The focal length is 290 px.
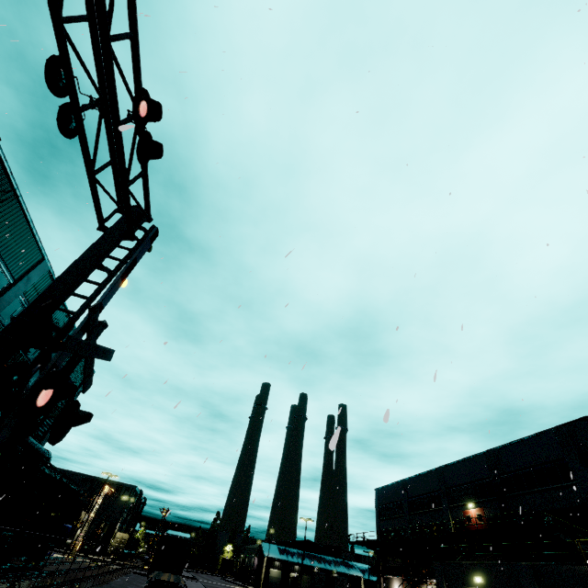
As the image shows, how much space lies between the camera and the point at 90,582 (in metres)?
20.7

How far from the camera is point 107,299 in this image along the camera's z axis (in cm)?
570

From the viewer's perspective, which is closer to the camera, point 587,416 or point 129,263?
point 129,263

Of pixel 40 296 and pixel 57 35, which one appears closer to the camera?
pixel 57 35

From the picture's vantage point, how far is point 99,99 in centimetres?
616

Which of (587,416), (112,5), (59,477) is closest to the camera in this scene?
(112,5)

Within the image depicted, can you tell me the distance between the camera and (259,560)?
69.8m

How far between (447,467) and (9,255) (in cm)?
4597

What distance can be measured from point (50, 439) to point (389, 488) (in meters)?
52.3

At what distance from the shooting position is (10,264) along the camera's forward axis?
17.4 metres

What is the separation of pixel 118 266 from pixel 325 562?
91.6 m

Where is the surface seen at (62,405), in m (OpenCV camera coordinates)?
(-21.91, 10.54, 27.77)

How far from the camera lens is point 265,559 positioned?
6600cm

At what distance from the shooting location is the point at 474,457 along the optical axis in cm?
3247

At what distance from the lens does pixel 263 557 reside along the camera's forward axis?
70.6m

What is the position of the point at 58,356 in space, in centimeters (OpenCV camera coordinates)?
(-381, 102, 475)

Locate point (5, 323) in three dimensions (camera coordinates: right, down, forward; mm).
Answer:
(-18017, 1868, 18391)

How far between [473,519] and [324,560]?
59.8 meters

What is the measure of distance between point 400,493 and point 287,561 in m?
49.4

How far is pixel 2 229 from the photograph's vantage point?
53.0 feet

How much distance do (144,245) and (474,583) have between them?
96.6 ft

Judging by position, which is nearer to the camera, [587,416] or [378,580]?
[587,416]

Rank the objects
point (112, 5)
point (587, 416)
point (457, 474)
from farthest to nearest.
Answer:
1. point (457, 474)
2. point (587, 416)
3. point (112, 5)
